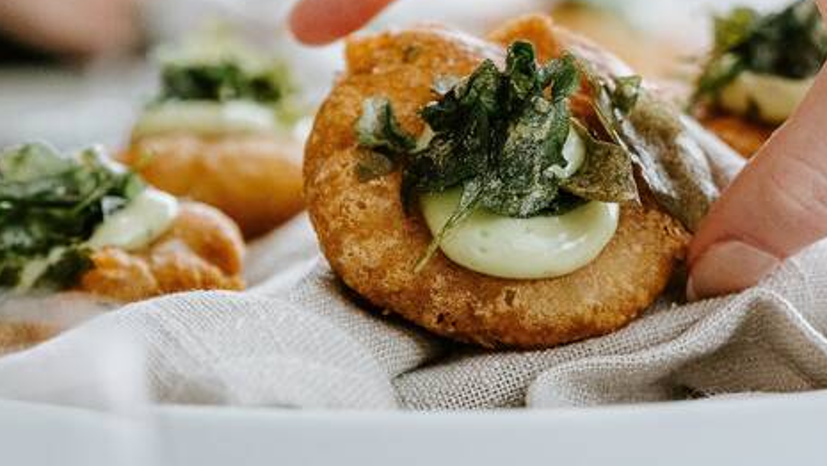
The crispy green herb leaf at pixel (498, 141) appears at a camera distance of 37 cm.
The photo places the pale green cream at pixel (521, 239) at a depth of 37 cm.
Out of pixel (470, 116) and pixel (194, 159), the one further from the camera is pixel (194, 159).
